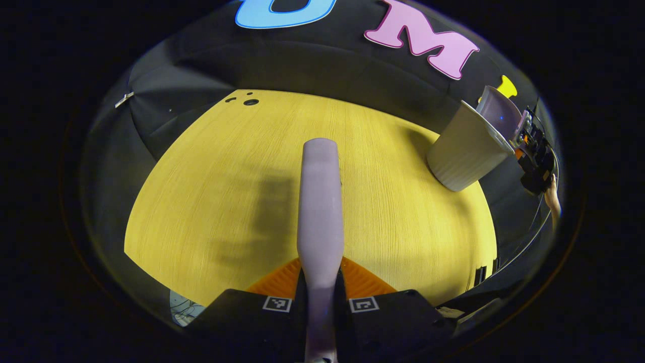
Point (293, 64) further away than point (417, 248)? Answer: Yes
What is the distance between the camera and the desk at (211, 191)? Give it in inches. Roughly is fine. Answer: 9 inches
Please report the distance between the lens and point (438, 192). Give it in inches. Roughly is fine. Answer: 13 inches
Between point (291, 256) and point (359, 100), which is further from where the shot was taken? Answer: Point (359, 100)
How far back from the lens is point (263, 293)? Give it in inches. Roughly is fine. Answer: 3 inches
